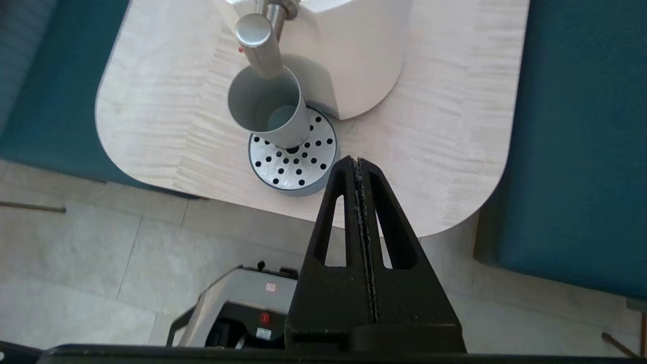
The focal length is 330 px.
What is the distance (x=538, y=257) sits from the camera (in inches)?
26.53

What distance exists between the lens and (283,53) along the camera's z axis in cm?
32.3

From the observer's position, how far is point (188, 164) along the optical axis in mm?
494

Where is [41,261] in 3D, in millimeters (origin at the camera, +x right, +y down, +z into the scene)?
(-1212, 331, 1358)

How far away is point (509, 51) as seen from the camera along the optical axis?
0.45 m

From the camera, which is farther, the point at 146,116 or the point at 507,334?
the point at 507,334

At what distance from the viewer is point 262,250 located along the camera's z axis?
1.21 metres

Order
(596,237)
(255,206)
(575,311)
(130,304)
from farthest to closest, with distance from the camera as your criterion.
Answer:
(130,304) > (575,311) > (596,237) > (255,206)

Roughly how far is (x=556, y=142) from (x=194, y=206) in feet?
3.94

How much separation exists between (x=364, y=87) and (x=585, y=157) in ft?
1.97

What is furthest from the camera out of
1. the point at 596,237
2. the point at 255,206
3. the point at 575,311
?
the point at 575,311

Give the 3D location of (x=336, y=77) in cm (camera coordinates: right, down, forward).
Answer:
(1.2, -11.5, 34.7)

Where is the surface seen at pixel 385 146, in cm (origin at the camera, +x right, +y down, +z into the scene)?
(8.5, -5.2, 45.7)

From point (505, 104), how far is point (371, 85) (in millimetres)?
198

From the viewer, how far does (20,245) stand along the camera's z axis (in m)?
1.39

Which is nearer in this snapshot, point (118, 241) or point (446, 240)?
point (446, 240)

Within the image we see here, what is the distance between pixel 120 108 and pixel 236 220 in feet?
2.51

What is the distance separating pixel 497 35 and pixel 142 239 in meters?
1.37

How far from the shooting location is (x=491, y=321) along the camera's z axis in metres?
1.07

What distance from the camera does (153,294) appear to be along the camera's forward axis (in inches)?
49.24

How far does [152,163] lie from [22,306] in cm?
140.7

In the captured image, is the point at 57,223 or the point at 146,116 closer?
the point at 146,116

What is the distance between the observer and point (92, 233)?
1.34 metres
